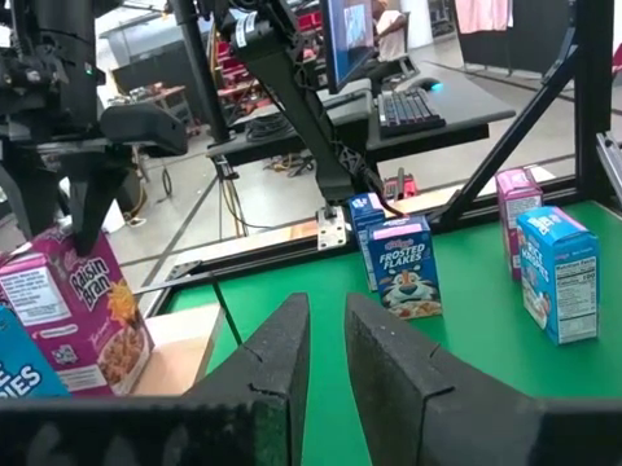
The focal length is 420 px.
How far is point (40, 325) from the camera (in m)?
0.288
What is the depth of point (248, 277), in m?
0.743
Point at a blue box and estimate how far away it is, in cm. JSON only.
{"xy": [402, 250], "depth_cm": 48.5}
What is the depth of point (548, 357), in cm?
41.3
